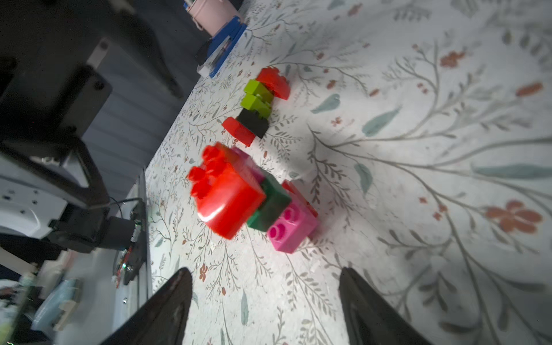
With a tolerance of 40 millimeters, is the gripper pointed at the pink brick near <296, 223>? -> Yes.
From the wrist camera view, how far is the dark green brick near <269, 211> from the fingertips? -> 42 millimeters.
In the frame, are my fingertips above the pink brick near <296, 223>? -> No.
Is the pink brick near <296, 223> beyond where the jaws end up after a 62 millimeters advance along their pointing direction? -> No.
